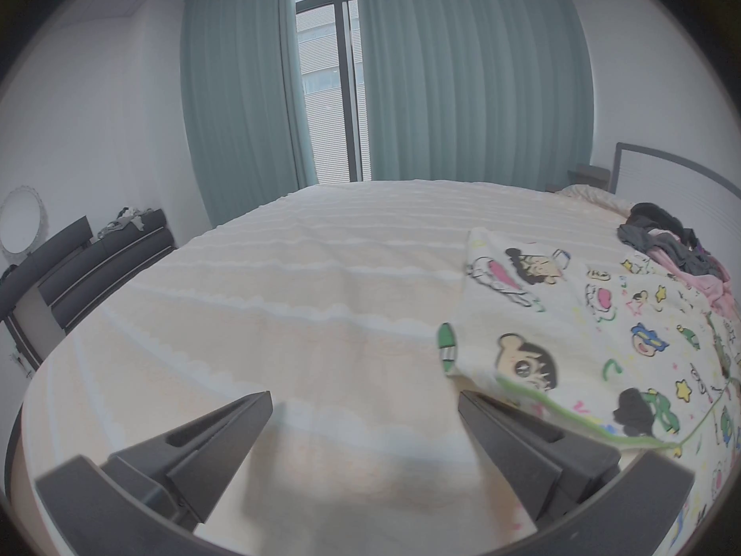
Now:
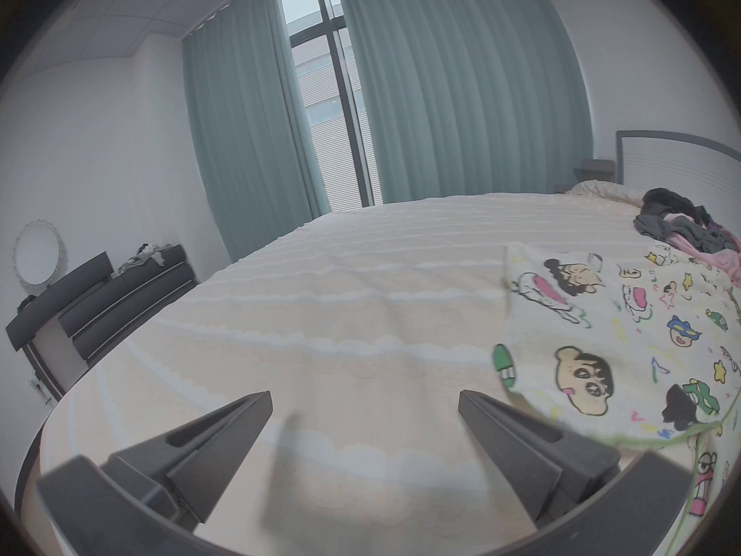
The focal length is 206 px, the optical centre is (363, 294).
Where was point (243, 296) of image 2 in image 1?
[215, 261]
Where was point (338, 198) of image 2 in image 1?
[326, 172]
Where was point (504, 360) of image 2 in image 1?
[447, 339]
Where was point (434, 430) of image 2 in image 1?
[363, 393]
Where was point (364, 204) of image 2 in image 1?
[352, 179]
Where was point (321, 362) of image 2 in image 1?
[274, 324]
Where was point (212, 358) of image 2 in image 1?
[179, 318]
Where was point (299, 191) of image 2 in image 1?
[286, 160]
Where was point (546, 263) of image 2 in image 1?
[507, 251]
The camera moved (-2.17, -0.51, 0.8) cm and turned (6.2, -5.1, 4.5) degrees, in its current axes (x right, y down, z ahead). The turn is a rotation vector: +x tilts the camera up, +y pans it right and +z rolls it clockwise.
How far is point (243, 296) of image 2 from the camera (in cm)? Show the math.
Match in image 1: (215, 261)
Lens distortion: too large to triangulate
Estimated depth ≈ 29.4 cm
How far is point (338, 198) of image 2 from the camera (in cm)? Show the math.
Match in image 1: (326, 172)
Lens distortion: too large to triangulate
Estimated depth ≈ 152.2 cm
